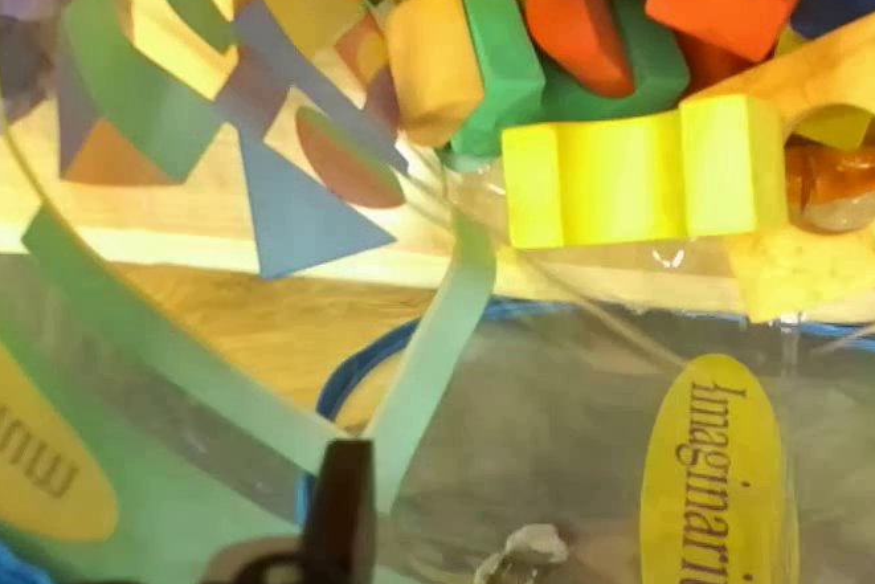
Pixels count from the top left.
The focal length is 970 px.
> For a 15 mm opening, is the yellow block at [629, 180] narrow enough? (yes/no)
no
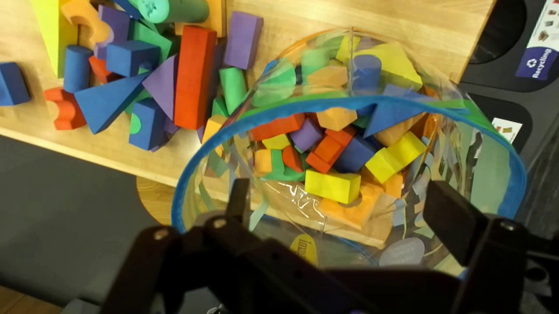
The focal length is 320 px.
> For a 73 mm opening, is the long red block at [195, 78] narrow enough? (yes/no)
yes
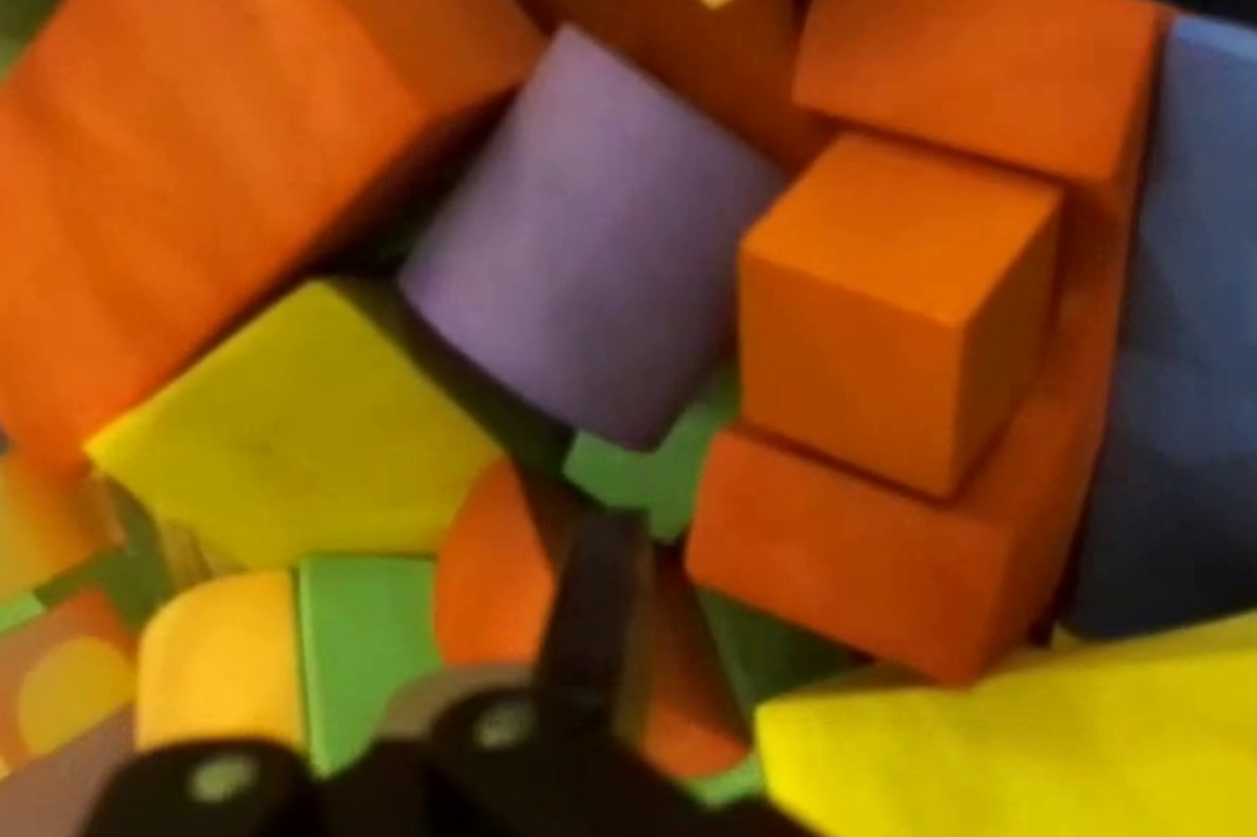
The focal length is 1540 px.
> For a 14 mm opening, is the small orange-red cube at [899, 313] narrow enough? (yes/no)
no
